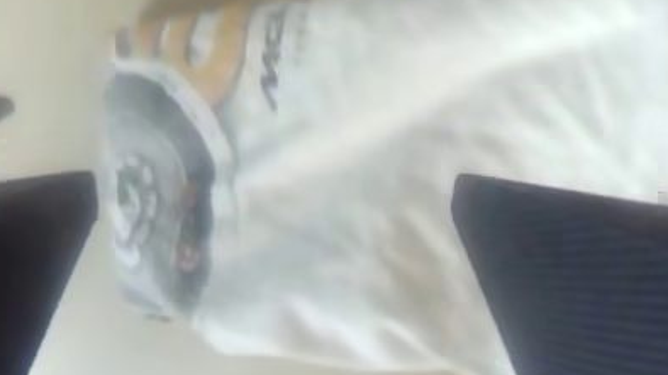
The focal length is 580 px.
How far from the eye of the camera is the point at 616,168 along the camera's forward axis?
0.151 meters

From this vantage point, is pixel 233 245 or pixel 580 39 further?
pixel 233 245

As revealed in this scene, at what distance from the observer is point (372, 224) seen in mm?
213

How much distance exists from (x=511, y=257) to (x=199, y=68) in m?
0.182

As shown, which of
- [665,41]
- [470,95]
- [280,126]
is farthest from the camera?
[280,126]

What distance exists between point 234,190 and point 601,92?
14.8 centimetres

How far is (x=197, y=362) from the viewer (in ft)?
1.125

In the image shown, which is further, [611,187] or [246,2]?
[246,2]

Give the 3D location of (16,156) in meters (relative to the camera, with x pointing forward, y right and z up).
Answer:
(0.414, -0.249, 0.013)

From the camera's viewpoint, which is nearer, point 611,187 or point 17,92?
point 611,187

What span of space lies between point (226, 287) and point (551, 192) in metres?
0.188

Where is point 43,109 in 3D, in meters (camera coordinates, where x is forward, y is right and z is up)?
(0.388, -0.212, 0.049)

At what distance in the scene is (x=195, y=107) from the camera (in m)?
0.244

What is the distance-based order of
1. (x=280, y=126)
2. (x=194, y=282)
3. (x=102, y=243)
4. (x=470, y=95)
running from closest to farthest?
(x=470, y=95)
(x=280, y=126)
(x=194, y=282)
(x=102, y=243)

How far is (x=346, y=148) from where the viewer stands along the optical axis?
0.208m

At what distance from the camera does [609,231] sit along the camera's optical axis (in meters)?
0.068

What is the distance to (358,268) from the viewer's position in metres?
0.218

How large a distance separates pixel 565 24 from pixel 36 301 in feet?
0.502

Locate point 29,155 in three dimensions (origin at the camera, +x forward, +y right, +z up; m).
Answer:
(0.404, -0.230, 0.015)

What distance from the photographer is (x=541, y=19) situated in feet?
0.533

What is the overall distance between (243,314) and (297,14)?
5.00 inches

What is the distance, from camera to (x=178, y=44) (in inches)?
9.69

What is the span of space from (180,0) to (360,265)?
19.2 cm
